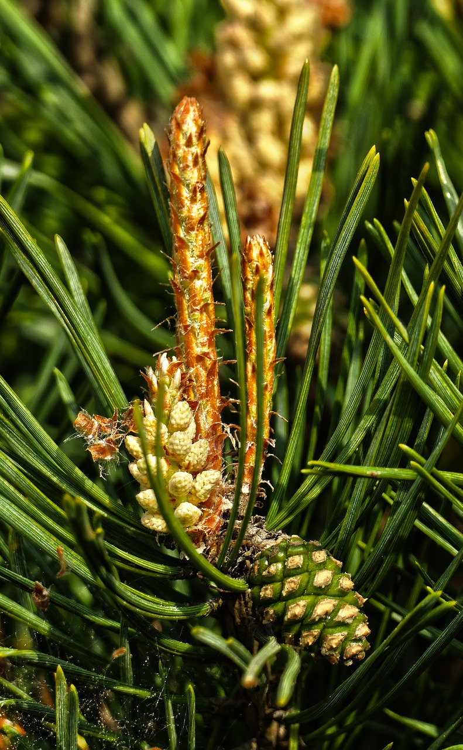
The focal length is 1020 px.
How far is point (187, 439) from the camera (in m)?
0.166
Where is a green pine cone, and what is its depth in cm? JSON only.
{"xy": [310, 600], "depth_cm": 16.8}
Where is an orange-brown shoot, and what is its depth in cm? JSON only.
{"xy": [194, 270], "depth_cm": 17.1}
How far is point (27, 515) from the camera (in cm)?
16.7
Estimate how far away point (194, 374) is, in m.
0.174
